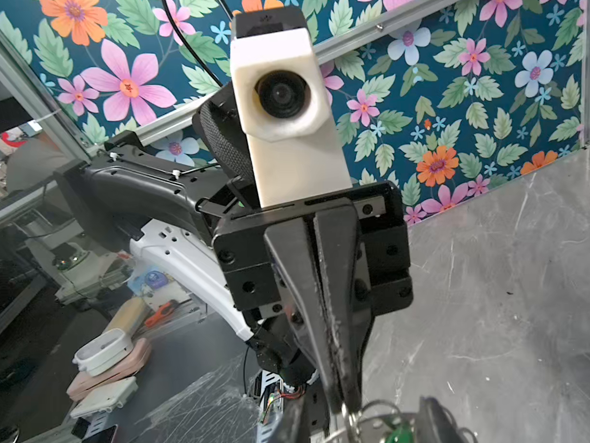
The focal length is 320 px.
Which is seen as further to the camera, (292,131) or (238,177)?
(238,177)

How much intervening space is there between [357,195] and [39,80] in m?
0.691

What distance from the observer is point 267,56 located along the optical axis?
12.2cm

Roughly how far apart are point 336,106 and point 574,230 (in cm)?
50.0

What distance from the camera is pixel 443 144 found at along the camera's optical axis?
702 mm

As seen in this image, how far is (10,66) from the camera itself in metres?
0.623

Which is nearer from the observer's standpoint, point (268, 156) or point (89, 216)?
point (268, 156)

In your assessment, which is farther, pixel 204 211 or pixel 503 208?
pixel 503 208

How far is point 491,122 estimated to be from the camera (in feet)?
2.212

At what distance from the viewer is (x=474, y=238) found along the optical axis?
59.0 centimetres

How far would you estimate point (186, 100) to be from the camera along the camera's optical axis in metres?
0.667

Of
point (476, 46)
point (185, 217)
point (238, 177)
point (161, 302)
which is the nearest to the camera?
point (238, 177)

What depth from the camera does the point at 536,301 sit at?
1.422ft

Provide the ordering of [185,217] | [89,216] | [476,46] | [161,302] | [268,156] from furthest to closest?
[161,302], [476,46], [89,216], [185,217], [268,156]

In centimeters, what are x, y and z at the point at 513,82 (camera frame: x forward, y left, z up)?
(63.4, -47.5, 28.6)

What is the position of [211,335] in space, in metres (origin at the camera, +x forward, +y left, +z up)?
(0.753, 0.172, -0.234)

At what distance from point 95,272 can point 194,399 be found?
809 mm

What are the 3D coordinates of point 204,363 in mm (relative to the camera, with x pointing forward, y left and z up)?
(693, 170, -267)

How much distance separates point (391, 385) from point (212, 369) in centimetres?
36.5

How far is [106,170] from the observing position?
1.268 feet

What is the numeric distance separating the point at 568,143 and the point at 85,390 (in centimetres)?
120.8

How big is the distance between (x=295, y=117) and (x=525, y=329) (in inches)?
18.63

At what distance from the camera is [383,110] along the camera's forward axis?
67.2 cm
